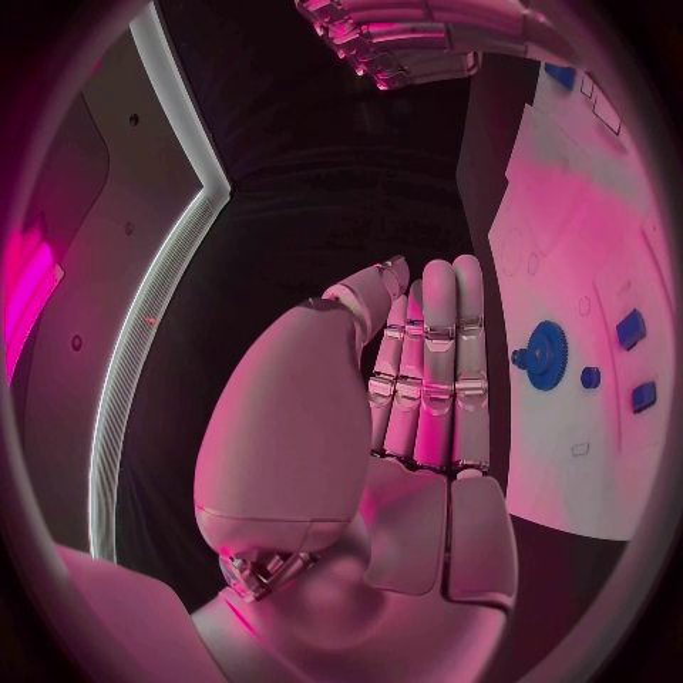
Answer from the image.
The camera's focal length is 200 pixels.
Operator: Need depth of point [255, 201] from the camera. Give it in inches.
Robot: ~45.5 inches
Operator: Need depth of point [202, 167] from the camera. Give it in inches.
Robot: ~41.1 inches
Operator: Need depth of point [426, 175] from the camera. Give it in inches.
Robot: ~36.0 inches
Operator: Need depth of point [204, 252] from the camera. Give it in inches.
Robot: ~43.3 inches
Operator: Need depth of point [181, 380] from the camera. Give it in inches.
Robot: ~31.5 inches
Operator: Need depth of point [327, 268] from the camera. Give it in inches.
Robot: ~32.7 inches
